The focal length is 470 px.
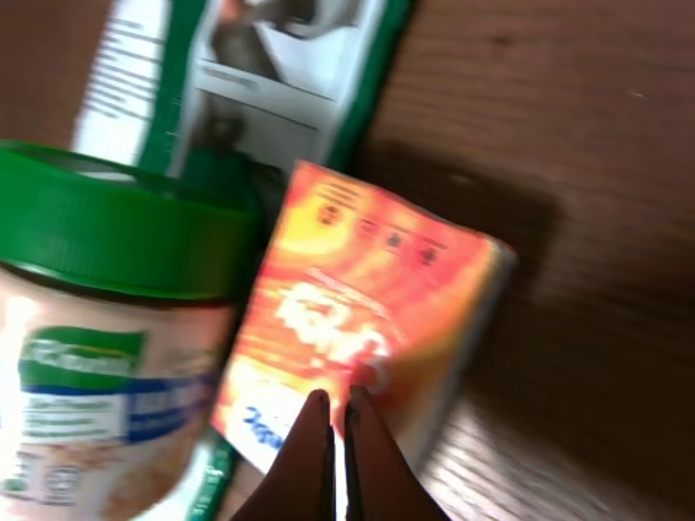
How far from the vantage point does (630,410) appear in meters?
0.10

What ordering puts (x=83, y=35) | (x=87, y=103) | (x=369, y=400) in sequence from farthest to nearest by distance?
1. (x=83, y=35)
2. (x=87, y=103)
3. (x=369, y=400)

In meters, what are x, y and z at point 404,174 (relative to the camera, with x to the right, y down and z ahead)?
(0.016, -0.024, 0.129)

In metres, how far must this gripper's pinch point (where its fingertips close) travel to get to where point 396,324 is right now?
0.03

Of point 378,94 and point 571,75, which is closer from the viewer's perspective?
point 571,75

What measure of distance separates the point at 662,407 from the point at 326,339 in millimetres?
70

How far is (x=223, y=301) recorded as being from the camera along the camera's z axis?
4.62 inches

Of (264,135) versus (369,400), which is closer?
(369,400)

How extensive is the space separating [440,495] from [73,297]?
0.10 metres

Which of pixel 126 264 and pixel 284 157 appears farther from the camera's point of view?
pixel 284 157

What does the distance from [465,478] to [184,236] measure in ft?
0.29

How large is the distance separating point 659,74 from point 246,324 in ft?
0.35

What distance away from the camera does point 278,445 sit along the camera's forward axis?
110 millimetres

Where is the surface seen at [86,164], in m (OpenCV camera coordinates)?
(-0.068, -0.025, 0.118)

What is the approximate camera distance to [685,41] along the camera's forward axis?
0.10 meters

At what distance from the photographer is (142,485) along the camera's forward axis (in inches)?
4.45

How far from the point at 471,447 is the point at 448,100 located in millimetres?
88

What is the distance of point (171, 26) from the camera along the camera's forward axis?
0.525 ft

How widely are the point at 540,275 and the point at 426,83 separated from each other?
0.06 meters

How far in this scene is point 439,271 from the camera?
0.09m

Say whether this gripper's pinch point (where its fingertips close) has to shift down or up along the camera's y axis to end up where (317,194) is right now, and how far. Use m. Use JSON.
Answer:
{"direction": "up", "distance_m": 0.050}

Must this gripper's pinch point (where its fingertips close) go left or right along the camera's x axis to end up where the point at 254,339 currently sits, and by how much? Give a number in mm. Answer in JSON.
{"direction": "left", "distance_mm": 19}

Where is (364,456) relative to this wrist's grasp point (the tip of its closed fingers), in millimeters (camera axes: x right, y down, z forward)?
(6, -6, -27)

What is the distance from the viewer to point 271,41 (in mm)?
139

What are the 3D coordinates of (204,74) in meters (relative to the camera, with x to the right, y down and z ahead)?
(-0.047, -0.061, 0.151)

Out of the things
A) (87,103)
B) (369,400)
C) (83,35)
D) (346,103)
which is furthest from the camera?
(83,35)

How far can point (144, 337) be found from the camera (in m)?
0.10
